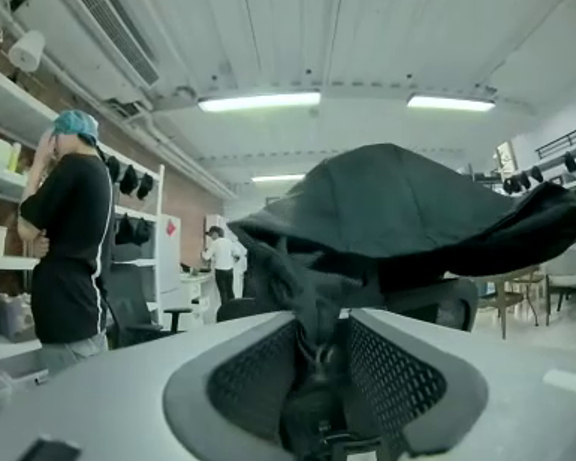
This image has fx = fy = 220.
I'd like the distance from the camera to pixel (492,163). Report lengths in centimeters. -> ~606.7 cm
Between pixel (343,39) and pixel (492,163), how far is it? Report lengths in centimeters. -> ~840.3 cm
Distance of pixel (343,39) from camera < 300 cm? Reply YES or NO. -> YES
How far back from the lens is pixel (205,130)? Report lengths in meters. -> ~3.351 m
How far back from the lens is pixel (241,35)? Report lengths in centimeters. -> ~158.5 cm
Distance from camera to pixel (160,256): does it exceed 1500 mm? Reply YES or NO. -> YES
